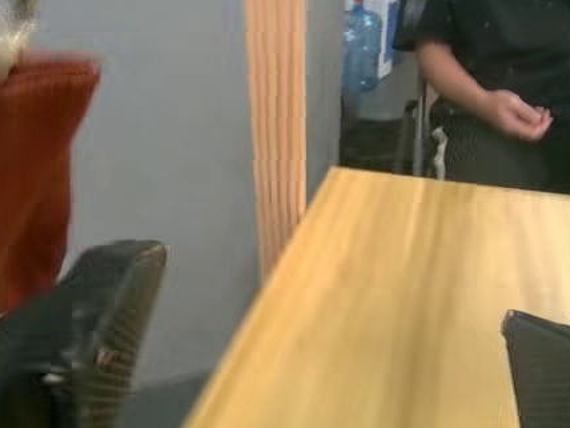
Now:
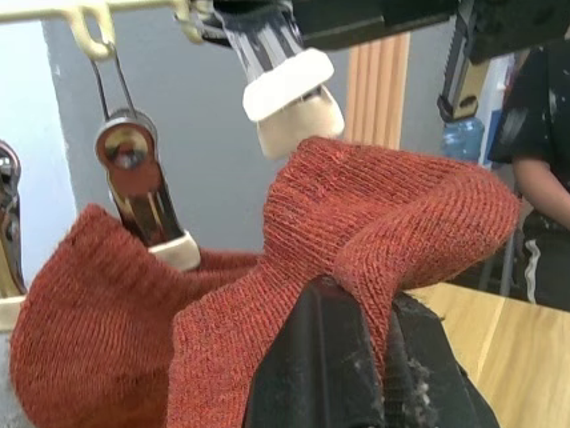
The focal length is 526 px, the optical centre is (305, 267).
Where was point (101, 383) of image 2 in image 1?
moved
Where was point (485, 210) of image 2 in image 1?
moved
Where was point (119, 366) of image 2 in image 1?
moved
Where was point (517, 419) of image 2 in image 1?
[448, 290]
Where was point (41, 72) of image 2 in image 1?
out of view
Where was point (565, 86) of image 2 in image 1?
out of view
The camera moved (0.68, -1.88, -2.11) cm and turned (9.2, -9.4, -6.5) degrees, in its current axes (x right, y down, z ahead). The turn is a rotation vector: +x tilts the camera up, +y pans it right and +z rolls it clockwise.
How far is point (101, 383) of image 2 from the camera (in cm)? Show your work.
Same point in image 1: it moved, so can't triangulate
Depth ≈ 13.3 cm
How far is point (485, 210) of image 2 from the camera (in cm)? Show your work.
Same point in image 1: it moved, so can't triangulate
Depth ≈ 9.1 cm
